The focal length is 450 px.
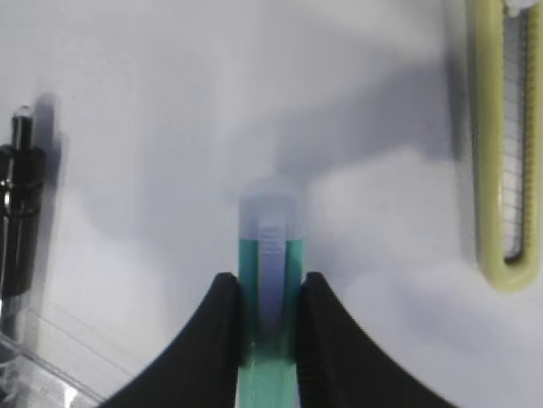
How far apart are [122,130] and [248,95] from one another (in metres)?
0.035

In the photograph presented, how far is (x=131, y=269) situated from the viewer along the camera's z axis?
138 mm

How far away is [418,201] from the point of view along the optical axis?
13.1 centimetres

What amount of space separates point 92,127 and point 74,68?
0.61 inches

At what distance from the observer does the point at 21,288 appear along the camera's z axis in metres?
0.132

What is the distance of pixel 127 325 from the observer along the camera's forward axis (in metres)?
0.146

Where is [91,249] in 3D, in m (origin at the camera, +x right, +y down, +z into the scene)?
(-0.054, 0.014, 0.135)

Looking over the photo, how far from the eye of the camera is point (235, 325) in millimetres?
97

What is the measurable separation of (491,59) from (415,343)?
0.297 feet

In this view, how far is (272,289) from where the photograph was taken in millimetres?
108

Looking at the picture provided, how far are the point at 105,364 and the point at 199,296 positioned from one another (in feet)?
0.135

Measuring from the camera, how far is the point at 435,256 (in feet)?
0.454

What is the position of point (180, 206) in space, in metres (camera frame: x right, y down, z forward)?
(-0.026, 0.001, 0.130)

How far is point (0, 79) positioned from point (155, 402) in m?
0.095

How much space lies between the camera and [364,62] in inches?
4.55

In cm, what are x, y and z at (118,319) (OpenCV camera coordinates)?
(-4.8, 3.7, 14.5)

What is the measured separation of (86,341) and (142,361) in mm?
19

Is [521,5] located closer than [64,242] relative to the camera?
Yes

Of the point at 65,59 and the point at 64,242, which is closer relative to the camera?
the point at 65,59

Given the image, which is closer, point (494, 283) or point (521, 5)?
point (521, 5)

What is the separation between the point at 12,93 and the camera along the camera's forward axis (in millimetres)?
117
